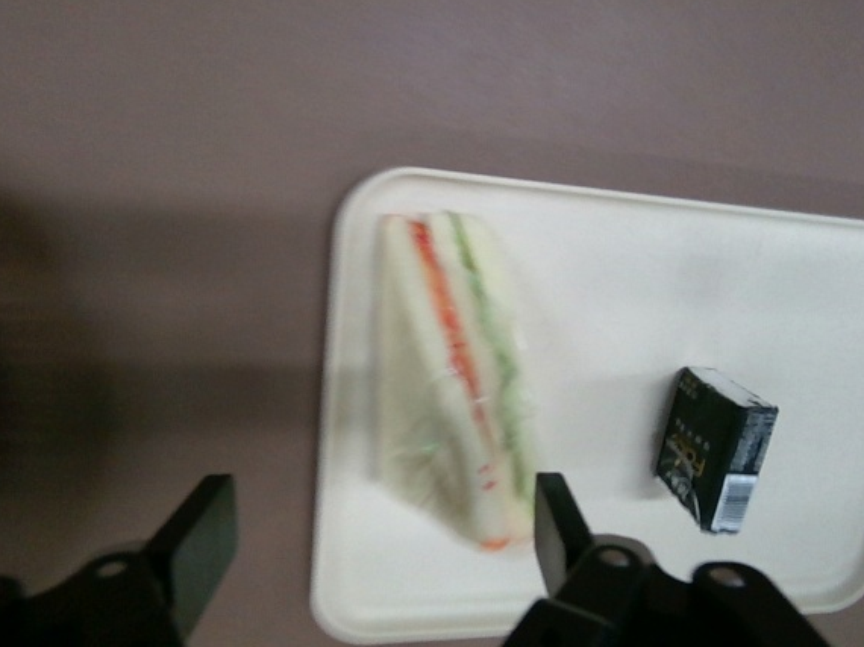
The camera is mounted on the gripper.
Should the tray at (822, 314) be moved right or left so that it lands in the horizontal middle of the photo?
Left.
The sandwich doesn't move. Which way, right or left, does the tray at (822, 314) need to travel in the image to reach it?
Left.
